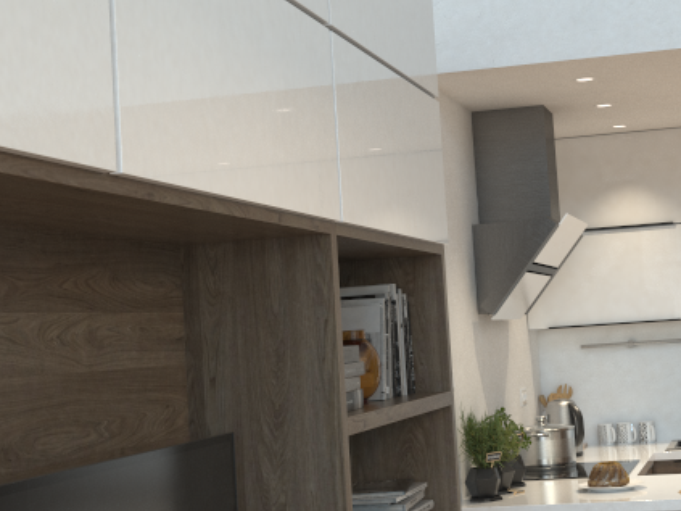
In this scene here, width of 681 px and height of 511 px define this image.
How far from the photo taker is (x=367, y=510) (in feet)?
11.3

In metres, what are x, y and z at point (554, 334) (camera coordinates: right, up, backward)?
(1.11, -0.41, -7.37)

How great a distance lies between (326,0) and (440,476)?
1441 millimetres

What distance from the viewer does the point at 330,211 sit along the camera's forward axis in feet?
8.98

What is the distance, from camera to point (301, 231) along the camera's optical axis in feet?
8.80

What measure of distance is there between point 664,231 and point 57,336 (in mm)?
4997

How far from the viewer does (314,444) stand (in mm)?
2783

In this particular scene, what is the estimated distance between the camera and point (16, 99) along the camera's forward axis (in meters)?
1.61

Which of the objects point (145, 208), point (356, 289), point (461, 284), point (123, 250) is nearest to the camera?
point (145, 208)

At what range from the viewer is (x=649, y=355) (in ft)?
23.7

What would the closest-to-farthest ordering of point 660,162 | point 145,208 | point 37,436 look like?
point 145,208 < point 37,436 < point 660,162

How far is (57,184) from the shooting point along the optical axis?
174cm

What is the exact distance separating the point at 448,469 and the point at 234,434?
1036mm

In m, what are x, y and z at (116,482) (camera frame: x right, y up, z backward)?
(-0.34, -0.35, -2.22)

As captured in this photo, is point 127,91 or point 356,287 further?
point 356,287

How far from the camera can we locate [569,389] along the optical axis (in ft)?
24.0

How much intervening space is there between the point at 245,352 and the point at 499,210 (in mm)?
3325

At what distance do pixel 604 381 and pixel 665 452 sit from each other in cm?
75

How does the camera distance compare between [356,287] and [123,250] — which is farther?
[356,287]

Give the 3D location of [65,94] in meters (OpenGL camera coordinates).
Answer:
(-0.32, 0.19, -1.72)

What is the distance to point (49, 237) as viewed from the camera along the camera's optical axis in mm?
2361

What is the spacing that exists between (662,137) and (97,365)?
4934 millimetres

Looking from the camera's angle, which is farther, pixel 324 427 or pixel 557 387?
pixel 557 387
